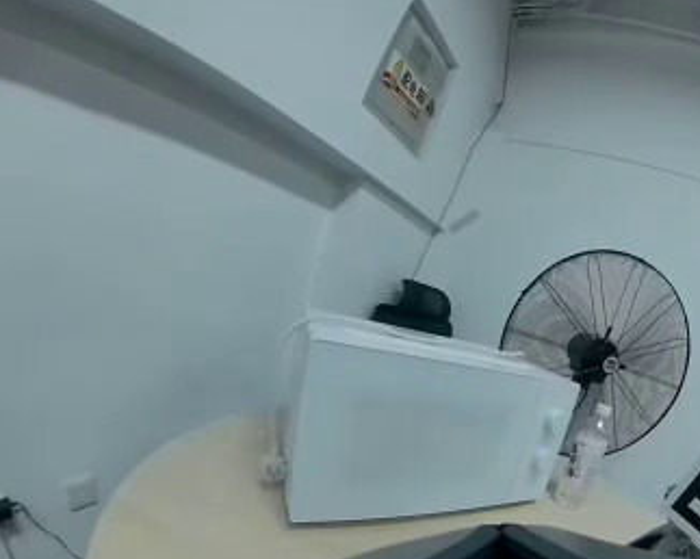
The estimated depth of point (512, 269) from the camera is 160 centimeters.
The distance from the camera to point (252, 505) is 41 centimeters.
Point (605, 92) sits 149 centimeters from the camera.
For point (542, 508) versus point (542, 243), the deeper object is point (542, 243).
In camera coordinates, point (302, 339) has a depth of 44 centimeters.
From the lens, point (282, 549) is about 33 centimeters away.
